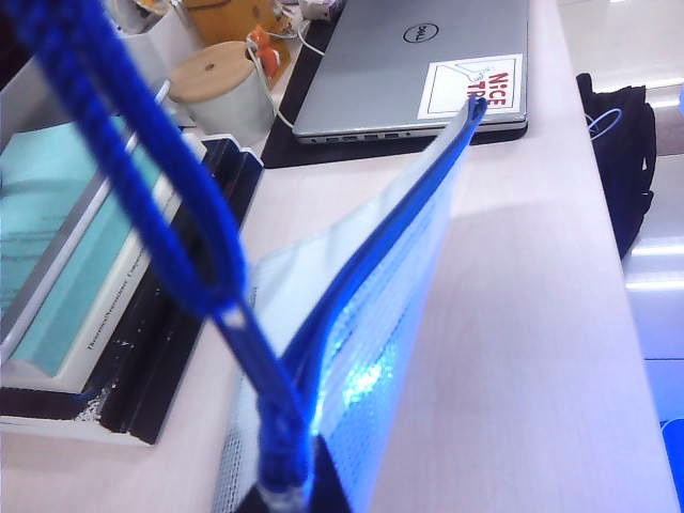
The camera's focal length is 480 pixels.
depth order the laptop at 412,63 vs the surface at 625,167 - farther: the surface at 625,167
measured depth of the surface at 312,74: 0.590 meters
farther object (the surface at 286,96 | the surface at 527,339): the surface at 286,96
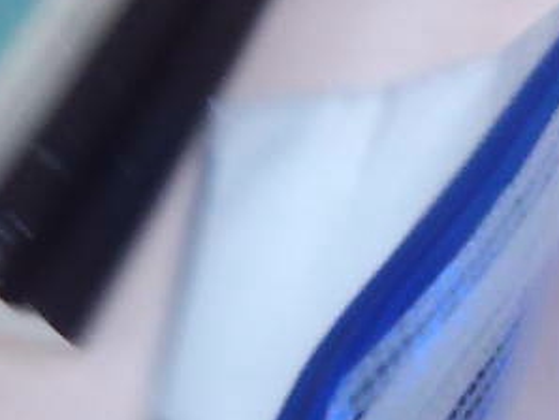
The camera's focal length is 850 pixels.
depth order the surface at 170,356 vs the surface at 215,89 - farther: the surface at 215,89
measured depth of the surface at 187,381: 0.318 meters
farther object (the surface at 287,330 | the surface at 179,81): the surface at 179,81
